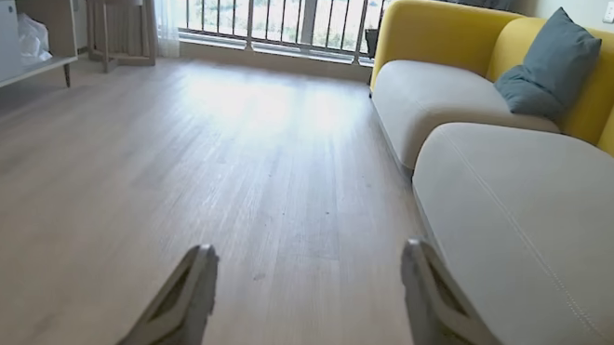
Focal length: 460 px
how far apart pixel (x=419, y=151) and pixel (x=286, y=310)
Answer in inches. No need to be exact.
33

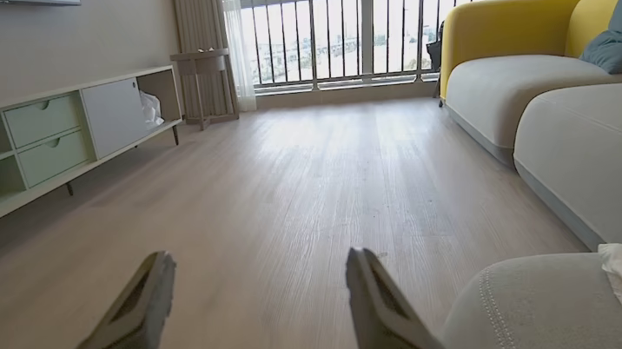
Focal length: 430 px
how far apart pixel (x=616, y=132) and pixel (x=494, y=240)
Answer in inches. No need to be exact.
15

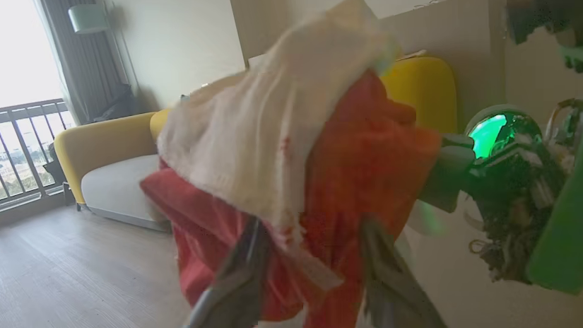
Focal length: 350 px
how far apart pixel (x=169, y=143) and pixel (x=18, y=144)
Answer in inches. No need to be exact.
147

